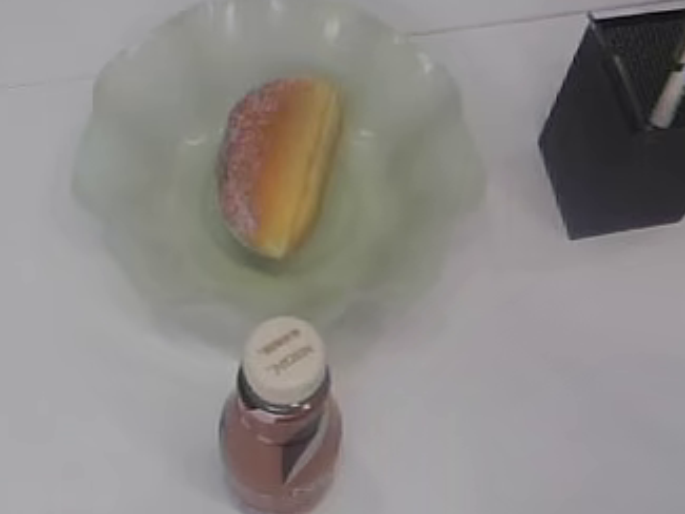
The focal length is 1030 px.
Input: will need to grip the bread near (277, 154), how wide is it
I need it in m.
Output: 0.059
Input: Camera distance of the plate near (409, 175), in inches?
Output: 23.6
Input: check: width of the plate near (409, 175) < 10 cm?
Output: nope
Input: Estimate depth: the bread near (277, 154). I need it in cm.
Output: 54.9
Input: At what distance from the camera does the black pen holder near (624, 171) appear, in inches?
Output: 21.5
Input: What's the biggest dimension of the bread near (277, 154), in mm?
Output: 101
